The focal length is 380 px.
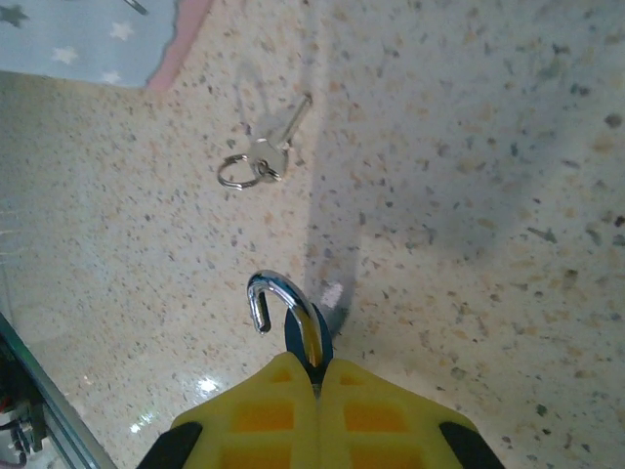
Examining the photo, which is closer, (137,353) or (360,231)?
(360,231)

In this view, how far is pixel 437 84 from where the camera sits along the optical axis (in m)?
0.083

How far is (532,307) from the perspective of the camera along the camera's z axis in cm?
7.9

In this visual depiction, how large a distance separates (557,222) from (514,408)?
0.139 feet

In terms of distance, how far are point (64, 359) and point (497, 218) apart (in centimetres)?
34.1

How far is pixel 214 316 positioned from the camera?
154mm

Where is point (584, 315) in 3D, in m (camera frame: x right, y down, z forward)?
(0.052, 0.015, 0.073)

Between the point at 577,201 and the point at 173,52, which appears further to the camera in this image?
the point at 173,52

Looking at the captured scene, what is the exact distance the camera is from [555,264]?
0.245 feet

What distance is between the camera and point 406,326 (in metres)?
0.098

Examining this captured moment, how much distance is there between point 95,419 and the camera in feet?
0.911

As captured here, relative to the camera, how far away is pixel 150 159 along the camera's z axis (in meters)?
0.166

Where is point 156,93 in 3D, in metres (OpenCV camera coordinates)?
(-0.064, -0.059, 0.155)

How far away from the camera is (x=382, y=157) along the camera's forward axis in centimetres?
9.5

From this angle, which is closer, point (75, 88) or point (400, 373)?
point (400, 373)

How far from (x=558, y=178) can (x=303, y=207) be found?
6.5 centimetres

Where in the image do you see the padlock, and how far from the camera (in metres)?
(305, 337), 0.088 metres

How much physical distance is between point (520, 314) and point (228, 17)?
12.0 cm
